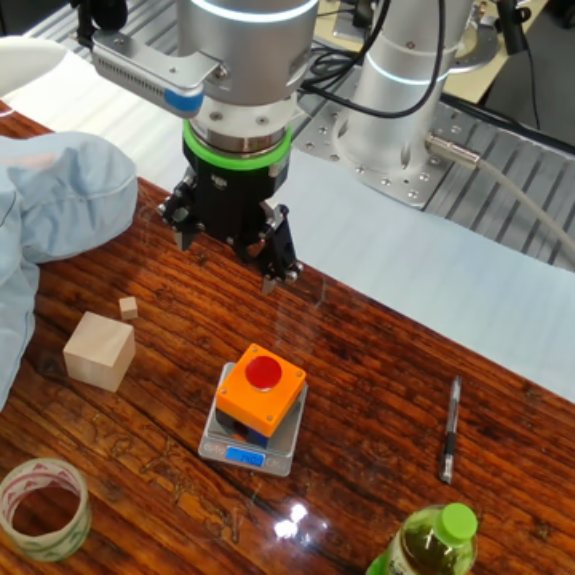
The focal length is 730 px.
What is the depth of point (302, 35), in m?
0.494
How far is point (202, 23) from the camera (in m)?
0.480
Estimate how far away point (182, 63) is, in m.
0.524
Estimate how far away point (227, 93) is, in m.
0.512
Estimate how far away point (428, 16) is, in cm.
93.8
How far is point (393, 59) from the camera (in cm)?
100.1
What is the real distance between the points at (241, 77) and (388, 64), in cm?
56.7
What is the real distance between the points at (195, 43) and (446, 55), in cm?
59.6
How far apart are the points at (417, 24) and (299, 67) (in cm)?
50.0
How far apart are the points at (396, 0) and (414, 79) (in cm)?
11.0
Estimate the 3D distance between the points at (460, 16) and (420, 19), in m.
0.054
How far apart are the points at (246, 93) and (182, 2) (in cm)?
7.5
